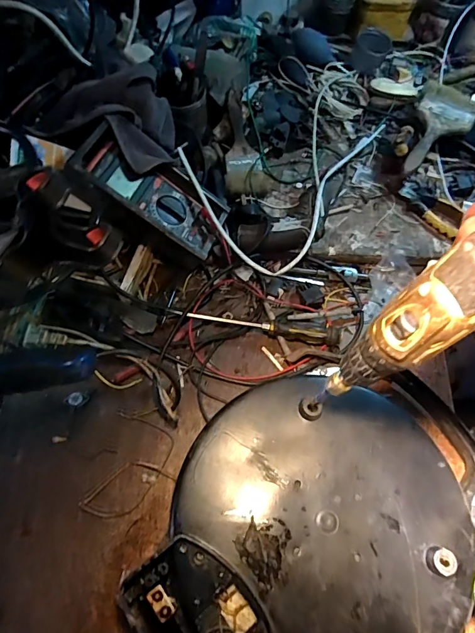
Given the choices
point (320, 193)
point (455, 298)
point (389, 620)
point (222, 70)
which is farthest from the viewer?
point (222, 70)

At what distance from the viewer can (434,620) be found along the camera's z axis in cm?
38.6

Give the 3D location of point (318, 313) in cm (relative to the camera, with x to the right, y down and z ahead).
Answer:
(11.4, -0.5, 57.9)

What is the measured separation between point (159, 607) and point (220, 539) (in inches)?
3.46

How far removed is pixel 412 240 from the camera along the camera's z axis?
62.7cm

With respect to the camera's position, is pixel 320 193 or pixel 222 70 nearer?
pixel 320 193

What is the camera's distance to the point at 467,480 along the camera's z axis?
0.48 m

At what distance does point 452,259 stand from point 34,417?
49.2cm

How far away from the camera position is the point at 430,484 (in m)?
0.45

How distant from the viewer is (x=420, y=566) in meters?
0.40

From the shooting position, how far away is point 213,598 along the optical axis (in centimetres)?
38.1

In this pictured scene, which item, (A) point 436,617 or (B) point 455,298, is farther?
(A) point 436,617

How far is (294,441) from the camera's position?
44.9 cm

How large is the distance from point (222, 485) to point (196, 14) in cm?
75.5

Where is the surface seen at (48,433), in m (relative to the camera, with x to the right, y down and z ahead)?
(-0.233, 0.145, 0.505)

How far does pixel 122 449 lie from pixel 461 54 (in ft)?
3.08

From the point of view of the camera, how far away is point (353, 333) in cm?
59.1

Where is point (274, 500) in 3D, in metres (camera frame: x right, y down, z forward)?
(0.038, 0.191, 0.423)

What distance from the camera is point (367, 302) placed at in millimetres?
608

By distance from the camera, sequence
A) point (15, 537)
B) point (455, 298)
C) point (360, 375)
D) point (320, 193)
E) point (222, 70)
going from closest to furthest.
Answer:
1. point (455, 298)
2. point (360, 375)
3. point (15, 537)
4. point (320, 193)
5. point (222, 70)

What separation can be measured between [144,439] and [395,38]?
0.86 m

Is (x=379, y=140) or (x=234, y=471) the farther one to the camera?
(x=379, y=140)

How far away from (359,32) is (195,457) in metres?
0.81
